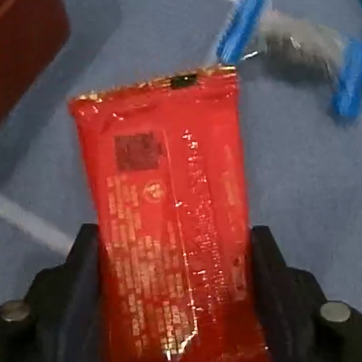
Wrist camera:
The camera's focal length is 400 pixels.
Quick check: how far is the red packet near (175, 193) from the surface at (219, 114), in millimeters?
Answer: 28 millimeters or so.
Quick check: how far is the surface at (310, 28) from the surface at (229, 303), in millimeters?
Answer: 101 millimeters or so.
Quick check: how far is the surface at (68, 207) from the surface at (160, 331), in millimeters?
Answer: 53 millimeters or so.
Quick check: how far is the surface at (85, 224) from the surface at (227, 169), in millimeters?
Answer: 46 millimeters or so.
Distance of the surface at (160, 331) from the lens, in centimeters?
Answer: 10.9 centimeters from the camera.
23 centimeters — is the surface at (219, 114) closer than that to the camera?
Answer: yes
